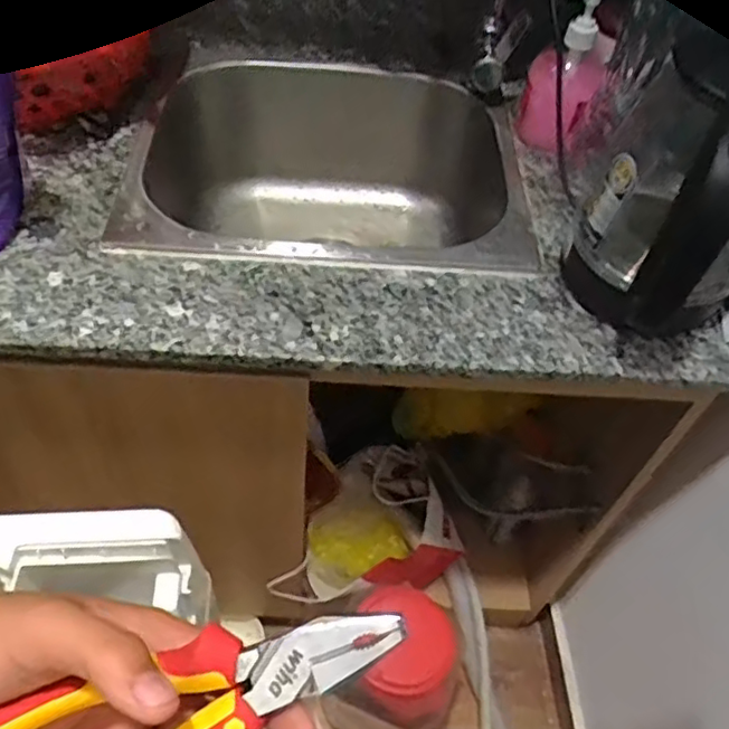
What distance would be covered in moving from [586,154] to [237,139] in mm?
464

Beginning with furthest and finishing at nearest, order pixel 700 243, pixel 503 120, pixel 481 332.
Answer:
1. pixel 503 120
2. pixel 481 332
3. pixel 700 243

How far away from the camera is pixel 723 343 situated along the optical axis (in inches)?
26.64

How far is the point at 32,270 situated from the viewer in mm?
636

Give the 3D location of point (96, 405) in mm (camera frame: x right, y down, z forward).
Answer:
(-288, 44, 754)

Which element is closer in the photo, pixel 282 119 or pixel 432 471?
pixel 282 119

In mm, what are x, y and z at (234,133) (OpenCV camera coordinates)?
(-176, -312, 947)

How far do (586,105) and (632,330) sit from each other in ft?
0.888

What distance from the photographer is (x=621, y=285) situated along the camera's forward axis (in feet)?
2.137

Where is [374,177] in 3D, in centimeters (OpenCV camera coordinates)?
(1.3, -26.4, 98.7)

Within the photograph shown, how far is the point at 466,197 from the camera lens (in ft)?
3.083

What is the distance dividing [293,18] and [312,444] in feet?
2.018

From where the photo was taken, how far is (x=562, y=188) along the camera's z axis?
2.484 ft

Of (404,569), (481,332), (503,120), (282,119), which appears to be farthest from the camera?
(404,569)

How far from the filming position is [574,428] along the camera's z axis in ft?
3.649

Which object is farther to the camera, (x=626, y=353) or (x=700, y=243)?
(x=626, y=353)

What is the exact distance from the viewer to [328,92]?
3.037 ft

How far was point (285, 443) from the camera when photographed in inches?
31.55

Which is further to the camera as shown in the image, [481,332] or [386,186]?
[386,186]

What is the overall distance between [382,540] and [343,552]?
0.061 metres

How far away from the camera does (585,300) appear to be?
68.1 cm

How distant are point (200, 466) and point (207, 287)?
29.6 cm

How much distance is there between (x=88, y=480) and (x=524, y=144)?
2.184 feet
